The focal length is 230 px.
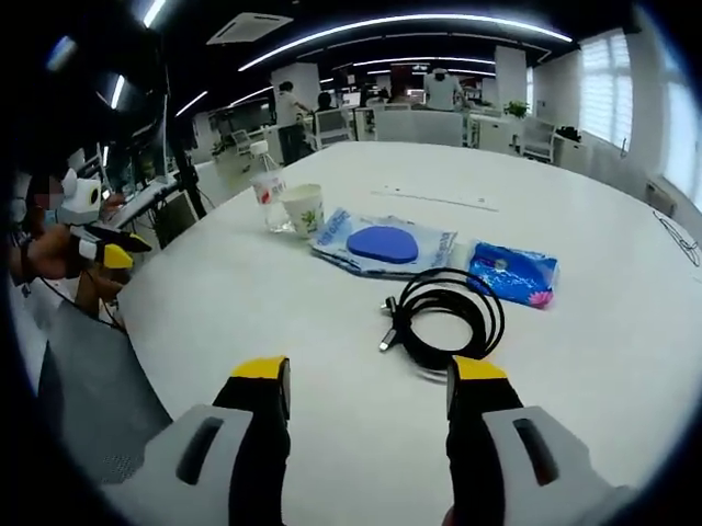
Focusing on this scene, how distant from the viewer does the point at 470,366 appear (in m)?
0.083

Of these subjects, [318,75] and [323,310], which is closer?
[323,310]

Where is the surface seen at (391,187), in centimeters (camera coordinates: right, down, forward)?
(7.1, -16.7, 53.9)

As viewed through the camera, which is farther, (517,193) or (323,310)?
(517,193)

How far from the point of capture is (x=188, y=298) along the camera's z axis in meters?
0.307

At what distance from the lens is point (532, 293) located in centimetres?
23.6

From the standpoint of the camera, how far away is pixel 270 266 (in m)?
0.349

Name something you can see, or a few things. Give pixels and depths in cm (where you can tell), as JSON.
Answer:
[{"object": "paper cup", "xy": [302, 207], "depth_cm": 35.4}, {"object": "black cable", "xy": [445, 316]}, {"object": "water bottle", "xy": [268, 189]}, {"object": "blue tissue pack", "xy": [513, 274], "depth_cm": 26.2}]

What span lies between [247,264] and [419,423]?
0.344m

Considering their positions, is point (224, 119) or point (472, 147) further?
point (224, 119)

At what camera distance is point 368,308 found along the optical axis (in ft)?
0.879

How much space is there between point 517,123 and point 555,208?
110.99 inches

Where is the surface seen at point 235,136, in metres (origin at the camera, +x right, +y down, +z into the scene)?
(-2.485, -2.377, 3.608)

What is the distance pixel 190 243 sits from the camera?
0.456 metres

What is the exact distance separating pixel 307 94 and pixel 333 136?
2.721 m

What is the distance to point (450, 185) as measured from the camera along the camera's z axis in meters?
0.529

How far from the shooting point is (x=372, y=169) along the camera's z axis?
0.671 m

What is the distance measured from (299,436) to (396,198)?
0.458m
